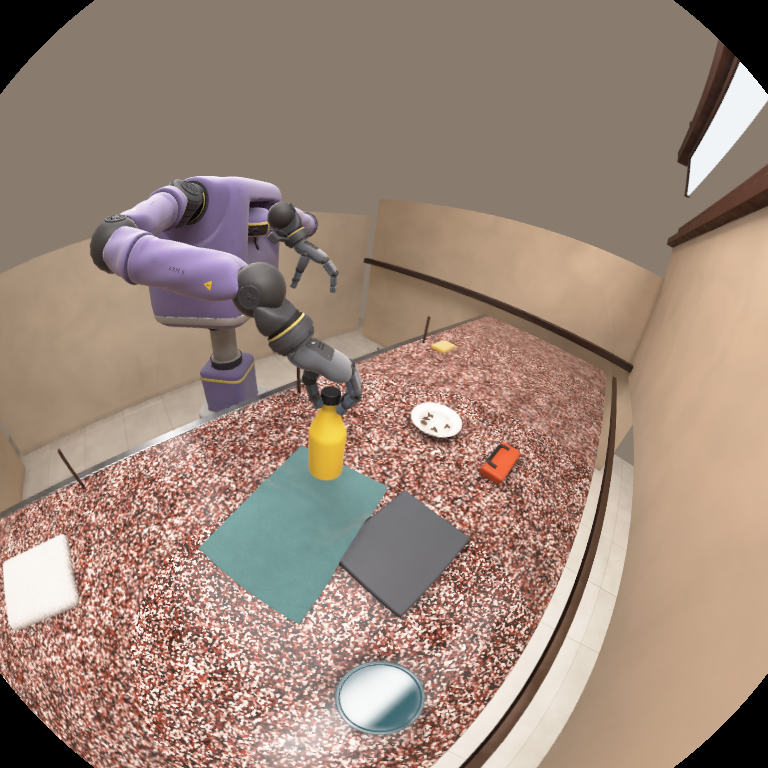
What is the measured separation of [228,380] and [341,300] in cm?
235.9

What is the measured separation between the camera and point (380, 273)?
9.536ft

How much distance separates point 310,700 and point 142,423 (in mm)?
2287

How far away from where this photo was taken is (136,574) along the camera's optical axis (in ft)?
1.027

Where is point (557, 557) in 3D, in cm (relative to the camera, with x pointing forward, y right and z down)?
(47.9, 38.3, 38.3)

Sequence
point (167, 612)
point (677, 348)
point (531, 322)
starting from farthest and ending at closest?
point (531, 322) > point (677, 348) > point (167, 612)

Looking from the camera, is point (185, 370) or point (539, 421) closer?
point (539, 421)

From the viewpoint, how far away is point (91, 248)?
0.235 meters

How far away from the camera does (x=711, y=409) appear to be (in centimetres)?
38.4

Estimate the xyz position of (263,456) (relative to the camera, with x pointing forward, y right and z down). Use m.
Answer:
(0.635, -0.287, 0.173)

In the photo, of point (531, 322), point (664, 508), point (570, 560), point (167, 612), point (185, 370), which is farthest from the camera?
point (185, 370)

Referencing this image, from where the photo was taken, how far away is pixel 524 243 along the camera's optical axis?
183.7 centimetres

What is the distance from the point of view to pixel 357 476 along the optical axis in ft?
2.074

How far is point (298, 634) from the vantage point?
326 millimetres

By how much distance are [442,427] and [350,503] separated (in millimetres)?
362

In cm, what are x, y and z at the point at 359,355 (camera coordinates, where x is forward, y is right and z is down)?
(300.2, -25.5, -29.7)

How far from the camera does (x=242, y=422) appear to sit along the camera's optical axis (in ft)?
2.349

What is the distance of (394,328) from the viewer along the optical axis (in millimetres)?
3037

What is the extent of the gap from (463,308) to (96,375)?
312.2 centimetres

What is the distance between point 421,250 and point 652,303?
2.003 m

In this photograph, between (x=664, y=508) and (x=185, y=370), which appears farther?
(x=185, y=370)

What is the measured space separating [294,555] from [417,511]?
0.857 feet
